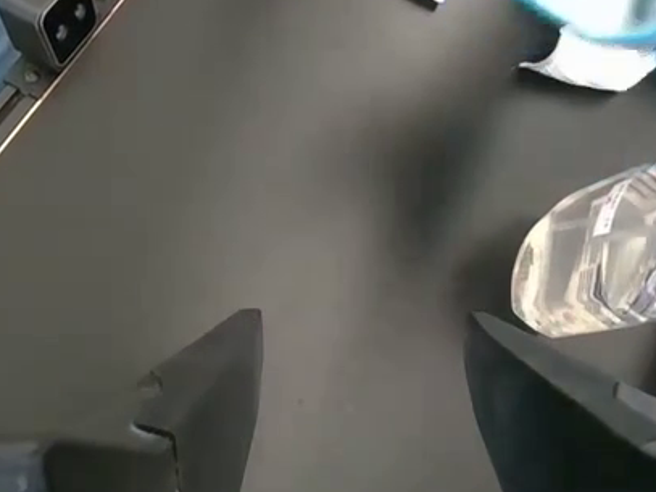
Query: What's the camera depth reading for the surface at (640, 421)?
Result: 0.063 m
Query: Along the viewing direction, how far away is the surface at (373, 165)?
Result: 0.357 m
Query: How far does the camera sit from the surface at (602, 473)?
Result: 0.063 m
Query: please estimate depth for the surface at (33, 363)
Result: 0.267 m
Query: Can you measure the surface at (33, 363) to the surface at (373, 165)?
Result: 0.235 m
Query: What is the direct line distance between the surface at (603, 416) and the surface at (353, 142)?
Result: 0.308 m
Query: What distance is the surface at (603, 416) from the camera at?
Result: 0.064 m
Query: Find the distance between the surface at (456, 429) and the camera.
Result: 0.325 m
